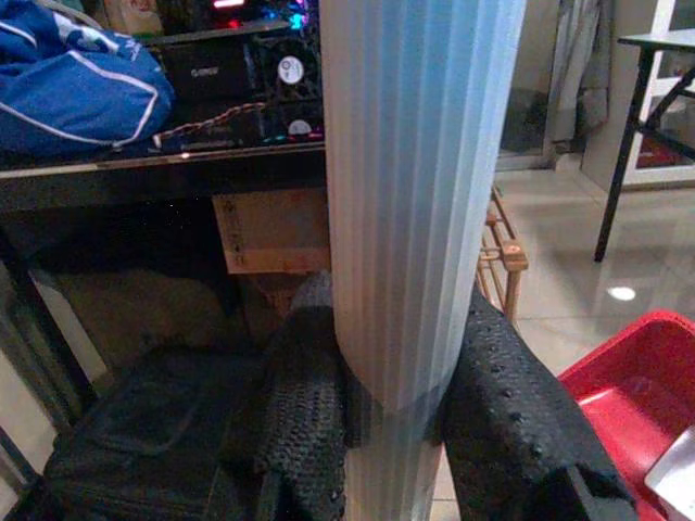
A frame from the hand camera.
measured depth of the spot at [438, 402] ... 7 cm
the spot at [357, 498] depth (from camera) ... 9 cm
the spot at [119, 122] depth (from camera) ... 66 cm
